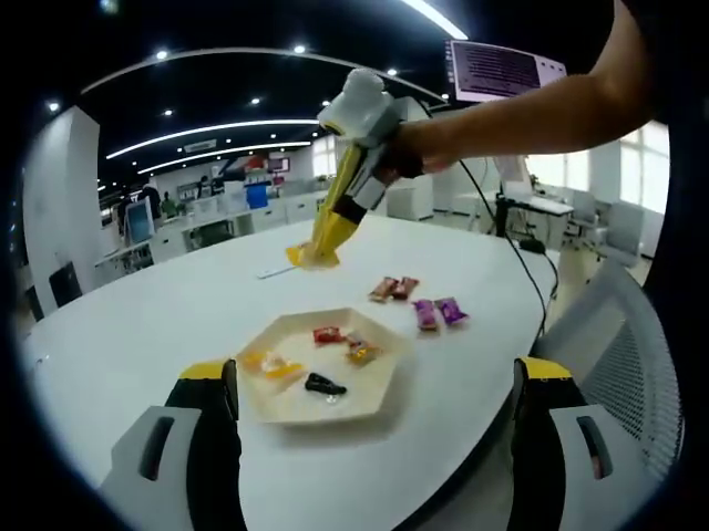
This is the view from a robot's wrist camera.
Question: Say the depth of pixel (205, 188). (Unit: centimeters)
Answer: 441.5 centimeters.

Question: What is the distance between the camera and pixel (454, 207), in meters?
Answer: 4.898 meters.

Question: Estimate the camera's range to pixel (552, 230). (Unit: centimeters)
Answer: 304.4 centimeters.

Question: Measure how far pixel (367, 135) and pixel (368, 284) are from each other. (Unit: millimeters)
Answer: 347 millimeters.

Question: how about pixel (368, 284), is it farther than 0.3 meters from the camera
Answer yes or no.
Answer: Yes.

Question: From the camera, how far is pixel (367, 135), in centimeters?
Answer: 21.3 centimeters.

